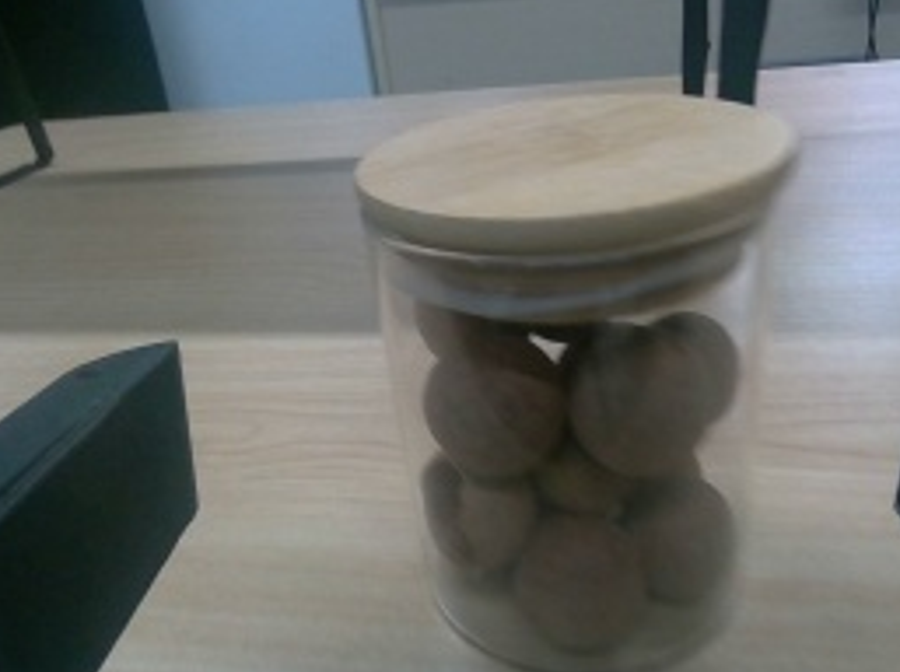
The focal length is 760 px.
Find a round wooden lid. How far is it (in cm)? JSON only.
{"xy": [576, 173], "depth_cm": 11.9}
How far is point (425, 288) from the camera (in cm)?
11.7
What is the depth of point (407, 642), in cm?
15.0
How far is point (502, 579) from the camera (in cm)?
13.6
